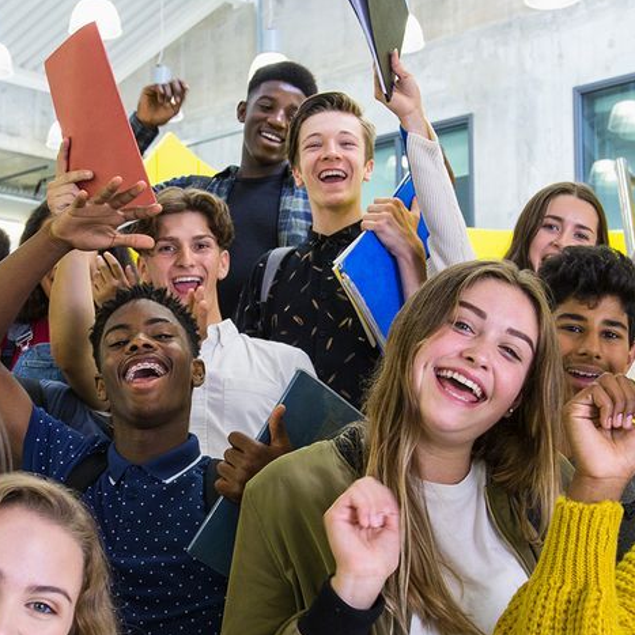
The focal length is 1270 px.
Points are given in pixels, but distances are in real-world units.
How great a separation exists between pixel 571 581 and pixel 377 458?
0.34 m

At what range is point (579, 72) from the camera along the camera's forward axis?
36.8 feet

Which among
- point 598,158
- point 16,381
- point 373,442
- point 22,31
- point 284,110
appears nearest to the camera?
point 373,442

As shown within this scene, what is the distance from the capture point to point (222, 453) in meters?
2.46

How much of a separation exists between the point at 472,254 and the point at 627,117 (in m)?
8.90

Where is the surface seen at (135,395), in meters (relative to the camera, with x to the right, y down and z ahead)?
(-0.32, 0.14, 2.24)

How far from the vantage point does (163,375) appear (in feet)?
7.49

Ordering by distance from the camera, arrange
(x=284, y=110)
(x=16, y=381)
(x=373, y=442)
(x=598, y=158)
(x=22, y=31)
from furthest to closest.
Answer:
(x=22, y=31) > (x=598, y=158) > (x=284, y=110) > (x=16, y=381) > (x=373, y=442)

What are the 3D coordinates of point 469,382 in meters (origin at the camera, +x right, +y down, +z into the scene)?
(0.21, 0.09, 1.77)

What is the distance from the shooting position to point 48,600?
157cm

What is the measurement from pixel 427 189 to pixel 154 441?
76 cm

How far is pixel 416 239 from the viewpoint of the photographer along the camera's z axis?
2.49 meters

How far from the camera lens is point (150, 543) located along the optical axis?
206cm

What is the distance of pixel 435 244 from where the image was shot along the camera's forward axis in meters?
2.52

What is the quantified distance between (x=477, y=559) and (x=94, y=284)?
1202 millimetres

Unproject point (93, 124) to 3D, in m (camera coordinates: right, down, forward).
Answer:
(-0.36, -0.31, 2.02)

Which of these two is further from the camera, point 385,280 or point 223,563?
point 385,280

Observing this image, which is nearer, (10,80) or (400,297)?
(400,297)

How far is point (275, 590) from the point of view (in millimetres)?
1690

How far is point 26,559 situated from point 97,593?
12 centimetres

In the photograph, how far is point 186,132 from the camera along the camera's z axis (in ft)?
49.6

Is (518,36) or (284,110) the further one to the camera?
(518,36)

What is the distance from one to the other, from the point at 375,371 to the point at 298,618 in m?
0.84
